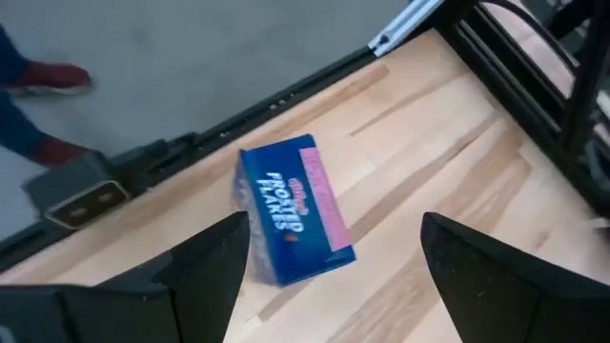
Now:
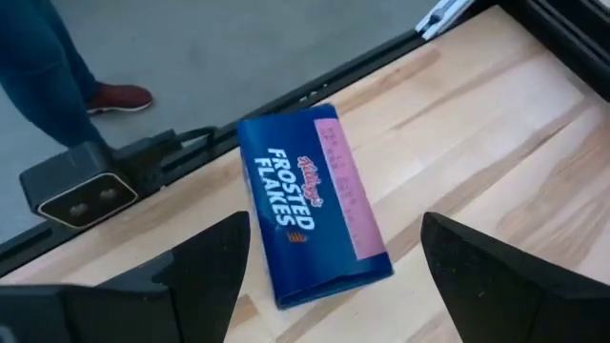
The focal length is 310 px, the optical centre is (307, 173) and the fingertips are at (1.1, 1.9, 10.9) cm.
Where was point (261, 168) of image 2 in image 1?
[262, 187]
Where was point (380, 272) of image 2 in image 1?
[347, 258]
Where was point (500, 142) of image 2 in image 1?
[432, 148]
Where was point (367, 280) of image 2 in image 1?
[337, 265]
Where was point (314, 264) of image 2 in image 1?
[302, 257]
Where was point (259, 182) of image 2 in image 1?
[260, 197]
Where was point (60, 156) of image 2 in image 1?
[62, 168]
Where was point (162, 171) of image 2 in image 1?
[148, 173]
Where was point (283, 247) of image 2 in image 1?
[279, 245]
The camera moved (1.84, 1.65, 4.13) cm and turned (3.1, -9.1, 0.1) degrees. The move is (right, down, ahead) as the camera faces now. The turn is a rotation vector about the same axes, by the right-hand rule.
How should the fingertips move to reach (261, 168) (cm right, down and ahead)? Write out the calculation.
Same point in image 1: (262, 187)
Lens distortion: small
Without the rotation = (262, 187) rotated by (-3.1, 9.1, -0.1) degrees = (312, 204)
Parallax in x = 312 - 261 = 51 px
Pixels from centre = 312 - 307 = 5 px
Depth = (focal length * move right - pixels from centre * move ahead) / parallax = (310 * 1.84 - 5 * 4.13) / 51 = (570.4 - 20.65) / 51 = 549.75 / 51 = 10.8 cm
Right of the camera = (x - centre x) * depth / focal length = (261 - 307) * 10.8 / 310 = -1.6 cm
Down from the camera = (y - centre y) * depth / focal length = (168 - 173) * 10.8 / 310 = -0.2 cm
From the fingertips = (right, down, depth) - fingertips = (-1.6, -0.2, 10.8) - (1.1, 1.9, 10.9) = (-2.7, -2.1, -0.1) cm
Would the fingertips close on that exact spot? no
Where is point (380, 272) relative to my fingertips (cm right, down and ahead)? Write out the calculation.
Same point in image 1: (347, 258)
Lens distortion: small
Without the rotation = (347, 258) rotated by (-3.1, 9.1, -0.1) degrees = (400, 280)
Parallax in x = 400 - 380 = 20 px
Pixels from centre = 400 - 307 = 93 px
Depth = (focal length * move right - pixels from centre * move ahead) / parallax = (310 * 1.84 - 93 * 4.13) / 20 = (570.4 - 384.09) / 20 = 186.31 / 20 = 9.3 cm
Right of the camera = (x - centre x) * depth / focal length = (380 - 307) * 9.3 / 310 = 2.2 cm
Down from the camera = (y - centre y) * depth / focal length = (272 - 173) * 9.3 / 310 = 3.0 cm
From the fingertips = (right, down, depth) - fingertips = (2.2, 3.0, 9.3) - (1.1, 1.9, 10.9) = (1.1, 1.1, -1.6) cm
Would the fingertips close on that exact spot? yes
